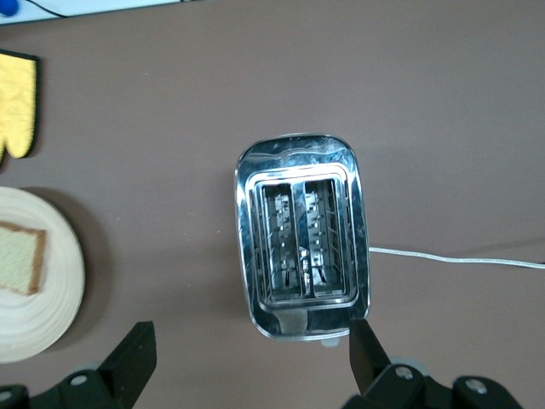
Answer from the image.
[request] From the camera, how far is the plate @ 43,324 (cm)? A rough figure will do. Leave out the unit.
[reply] 58
[request] Range to the surface at 221,320 (cm)? A rough figure will do. Leave out the unit.
[reply] 58
[request] What distance separates the toast @ 21,256 from the camera (cm)? A rough figure will do. Leave out the unit.
[reply] 58
[request] How far away does the surface at 432,335 sit from the point where this was shot (cm)? A rough figure will do. Leave out the unit.
[reply] 56
